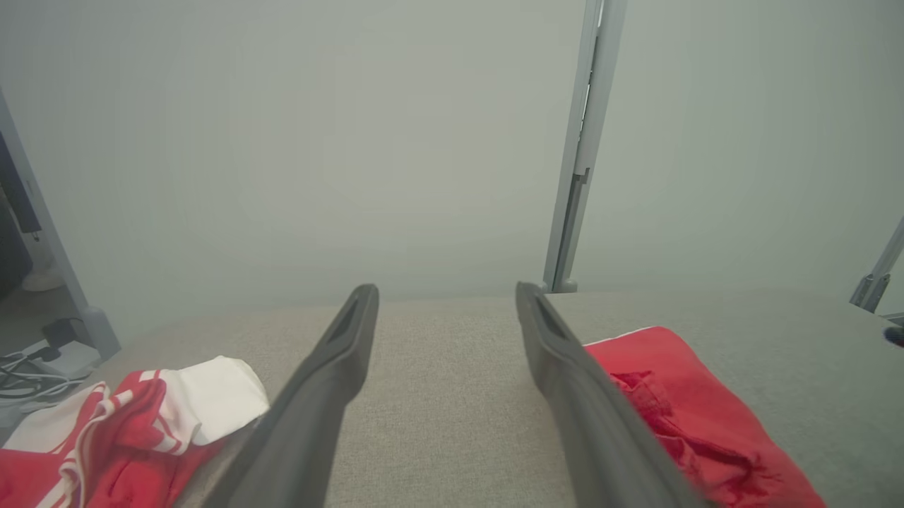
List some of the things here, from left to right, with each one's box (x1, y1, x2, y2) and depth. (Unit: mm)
1. red and white cloth: [0, 356, 269, 508], 204 mm
2. red cloth: [0, 372, 223, 508], 207 mm
3. white power strip: [22, 340, 101, 379], 861 mm
4. red cloth: [585, 327, 825, 507], 204 mm

